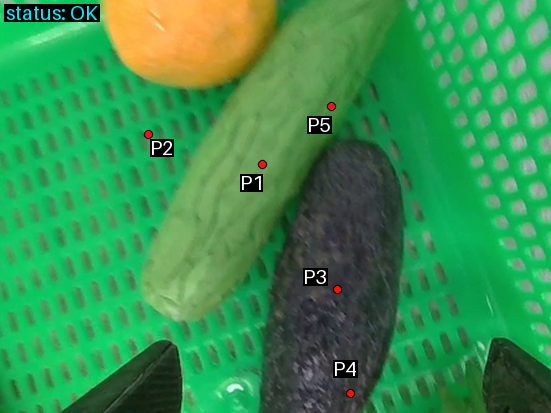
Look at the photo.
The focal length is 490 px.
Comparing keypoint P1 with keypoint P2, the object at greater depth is keypoint P2.
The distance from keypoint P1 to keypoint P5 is 2.8 cm.
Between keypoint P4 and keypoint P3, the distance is 3.1 cm.
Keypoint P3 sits 13.6 cm from the camera.
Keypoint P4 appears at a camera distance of 14.0 cm.
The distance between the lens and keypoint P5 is 14.7 cm.
